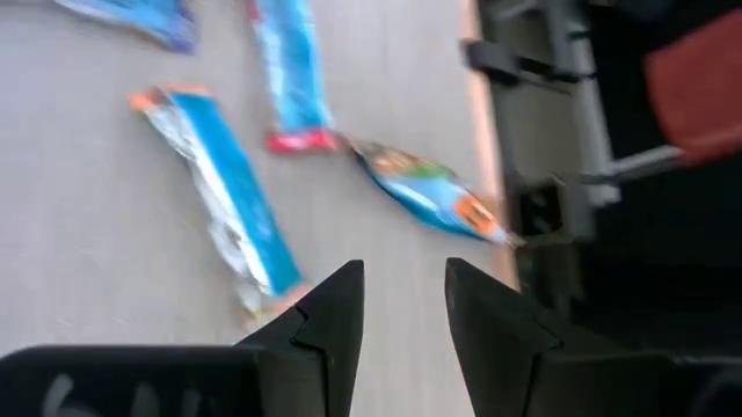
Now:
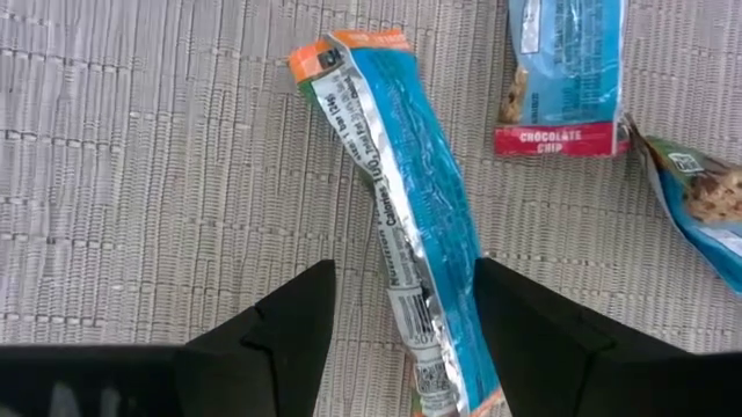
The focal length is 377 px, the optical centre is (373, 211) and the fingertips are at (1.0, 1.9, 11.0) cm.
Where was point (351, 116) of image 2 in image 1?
[178, 133]
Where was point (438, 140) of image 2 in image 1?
[237, 147]
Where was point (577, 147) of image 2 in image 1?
[312, 143]
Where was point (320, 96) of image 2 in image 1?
[154, 121]
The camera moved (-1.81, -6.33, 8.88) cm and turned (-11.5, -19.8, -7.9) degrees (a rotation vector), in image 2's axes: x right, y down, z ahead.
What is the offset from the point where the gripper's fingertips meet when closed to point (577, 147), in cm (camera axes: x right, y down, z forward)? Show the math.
Match in image 1: (312, 143)
Lens distortion: small
Without the rotation = (312, 143) rotated by (11.5, 19.8, 7.9) degrees = (460, 60)
Disparity in x = 460 - 577 = -117 px
Pixels from centre = 460 - 373 = 87 px
Depth = (focal length * move right - pixels from centre * move ahead) / disparity = (377 * (-1.81) - 87 * 8.88) / (-117) = (-682.37 - 772.56) / (-117) = -1454.93 / (-117) = 12.4 cm
Right of the camera = (x - centre x) * depth / focal length = (577 - 373) * 12.4 / 377 = 6.7 cm
Down from the camera = (y - centre y) * depth / focal length = (147 - 211) * 12.4 / 377 = -2.1 cm
Offset = (right, down, depth) - fingertips = (6.7, -2.1, 12.4) - (1.0, 1.9, 11.0) = (5.7, -4.0, 1.4) cm
Between the fingers? no
